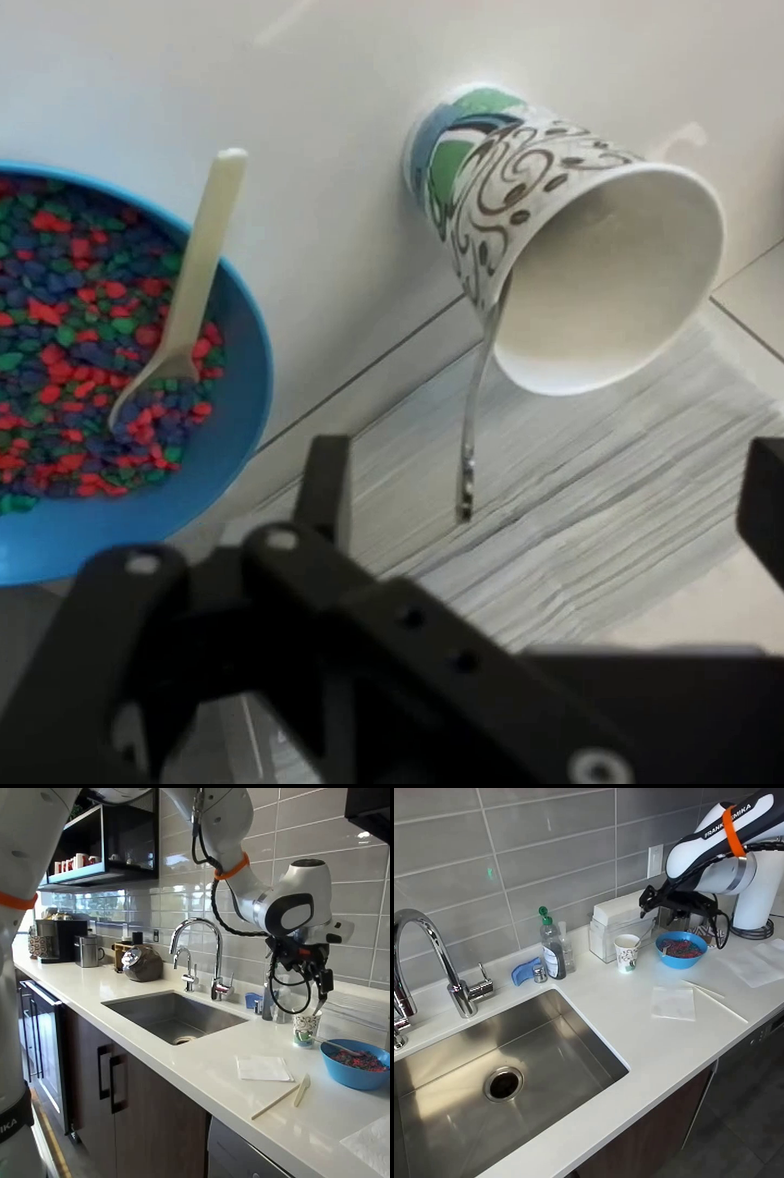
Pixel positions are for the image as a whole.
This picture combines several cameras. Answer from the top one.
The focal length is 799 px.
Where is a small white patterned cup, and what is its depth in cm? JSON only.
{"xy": [506, 179], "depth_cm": 25.9}
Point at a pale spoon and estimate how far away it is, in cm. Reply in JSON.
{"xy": [194, 274], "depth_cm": 25.0}
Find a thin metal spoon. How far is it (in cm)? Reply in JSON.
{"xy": [471, 425], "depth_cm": 37.2}
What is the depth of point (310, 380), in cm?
38.8
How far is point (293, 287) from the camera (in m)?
0.350
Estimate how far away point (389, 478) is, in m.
0.387
